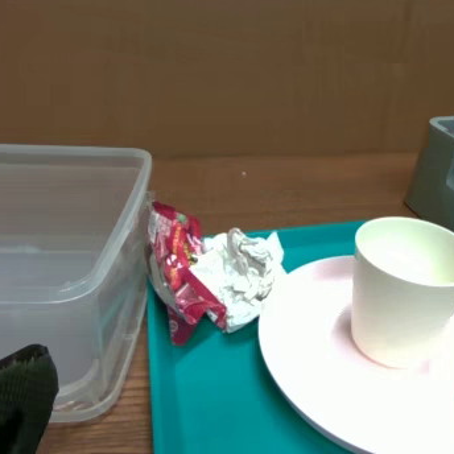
[INFO] jaw tips to the cup forward along the gripper's pointing direction: 18.8 cm.
[INFO] tool tip to the round white plate @ (382, 408): 21.0 cm.
[INFO] vertical error from the gripper axis to the teal tray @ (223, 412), wrist view: Down by 15.3 cm.
[INFO] the teal tray left-right relation to gripper: Left.
[INFO] sensor-to-teal tray distance: 26.5 cm.
[INFO] the cup side relative to gripper (left/right): Right.
